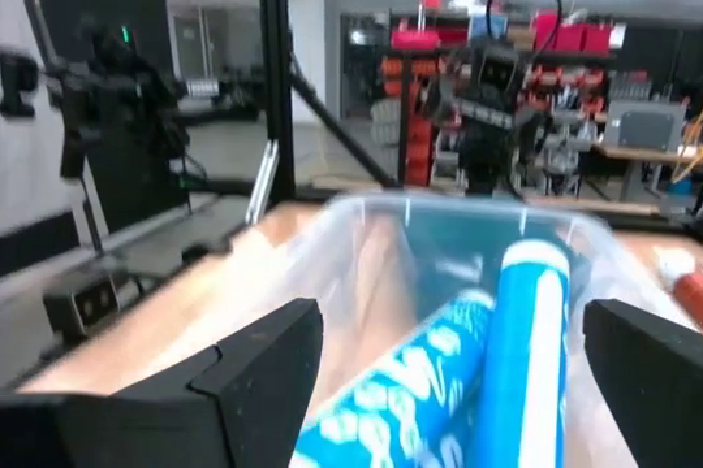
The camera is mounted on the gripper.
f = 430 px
To be in line with the blue silicone tube at pixel (518, 434), the fingertips should slide 3.6 cm to the right.
The estimated depth of the blue silicone tube at pixel (518, 434) from the camera is 18.1 cm.
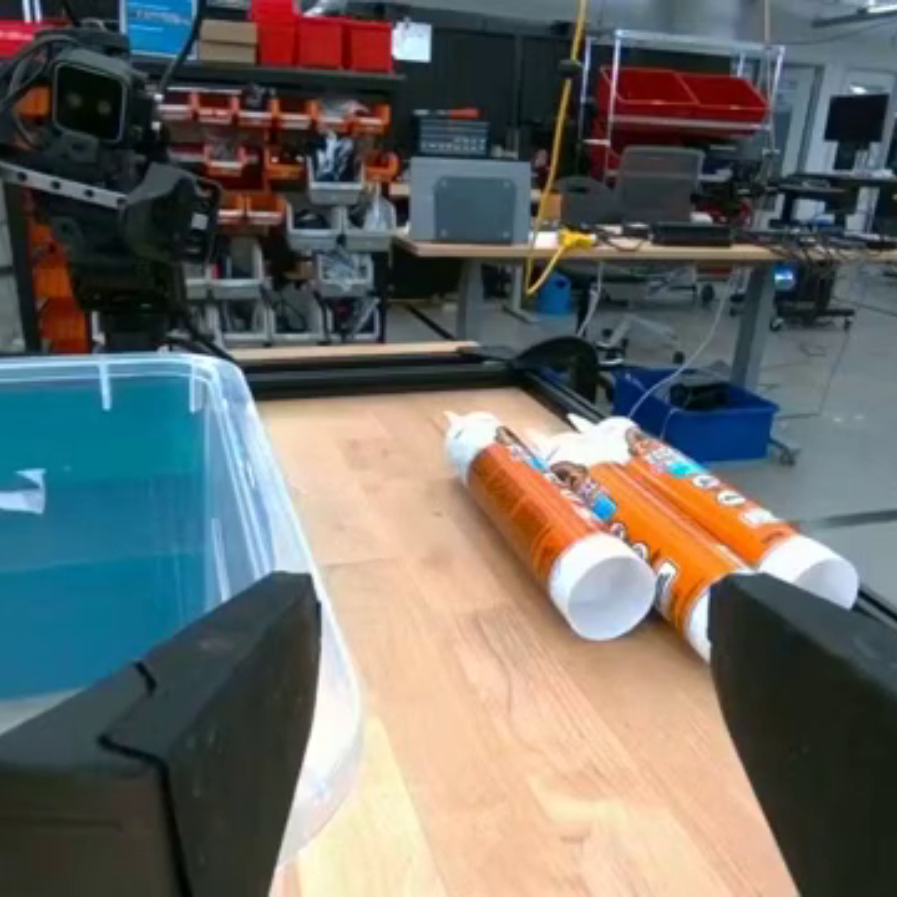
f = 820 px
To be in line with the tube at pixel (594, 576), the fingertips should slide 6.9 cm to the right.
The estimated depth of the tube at pixel (594, 576) from the camera is 40.0 cm.
